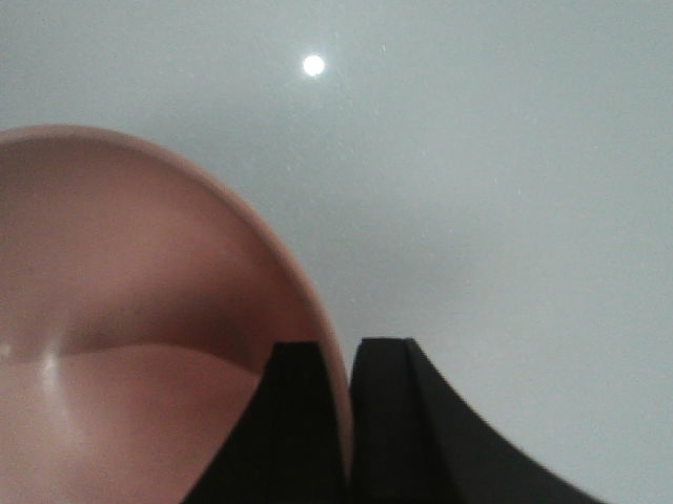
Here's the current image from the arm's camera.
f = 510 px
[request] Can you tell me which is farther away, the spot at pixel (388, 481) or the spot at pixel (584, 190)?
[A] the spot at pixel (388, 481)
[B] the spot at pixel (584, 190)
[reply] B
[request] Tell me how far it is between the spot at pixel (584, 190) and the spot at pixel (34, 35).
[A] 0.167 m
[B] 0.313 m
[C] 0.089 m
[reply] B
[request] From the camera's point of view, is the spot at pixel (34, 35) or the spot at pixel (417, 339) farther away?
[A] the spot at pixel (34, 35)
[B] the spot at pixel (417, 339)
[reply] A
